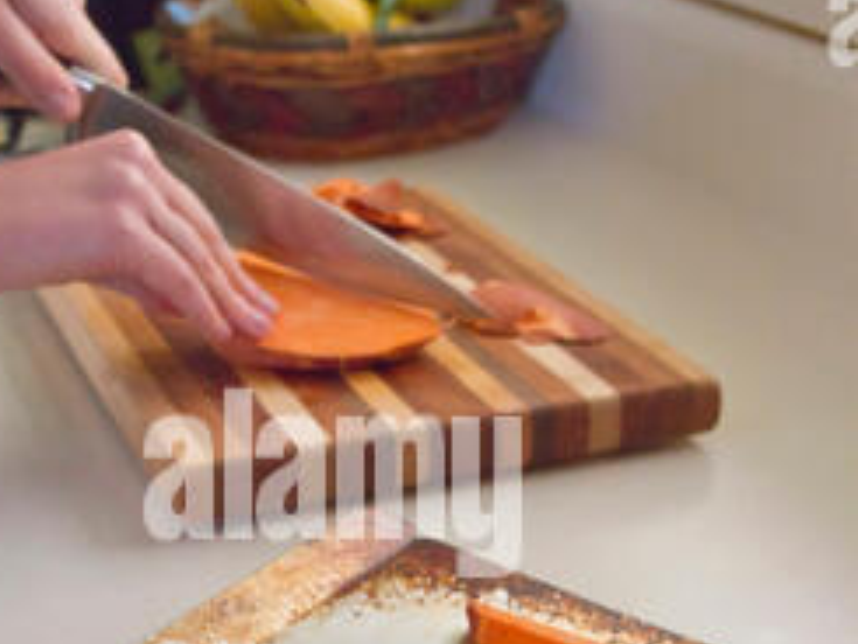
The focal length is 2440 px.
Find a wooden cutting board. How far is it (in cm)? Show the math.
Pixel: (421, 386)
Endpoints: (71, 351), (716, 386)
Size in pixels = sqrt((716 - 71)**2 + (386 - 351)**2) = 646 px
True size ~ 27.7 cm
Depth = focal length * true size / size in pixels = 2440 * 27.7 / 646 = 104.6 cm
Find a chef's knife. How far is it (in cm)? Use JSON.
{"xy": [204, 173], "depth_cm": 110.1}
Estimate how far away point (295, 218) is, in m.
1.091
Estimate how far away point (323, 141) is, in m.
1.390
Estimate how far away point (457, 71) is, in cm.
139.0
